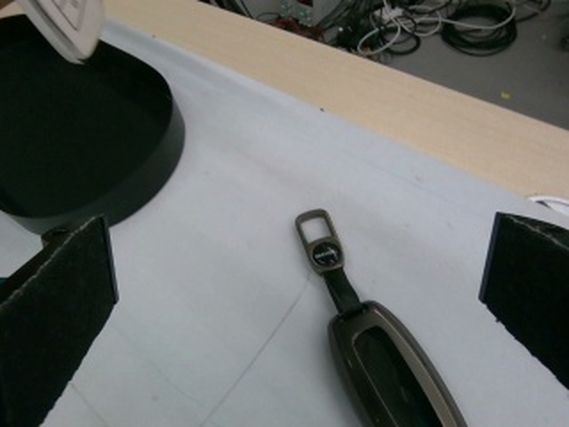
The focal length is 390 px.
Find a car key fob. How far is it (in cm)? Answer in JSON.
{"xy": [399, 394], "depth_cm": 17.1}
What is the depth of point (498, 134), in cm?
27.3
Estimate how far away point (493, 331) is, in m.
0.192
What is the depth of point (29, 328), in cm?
6.3
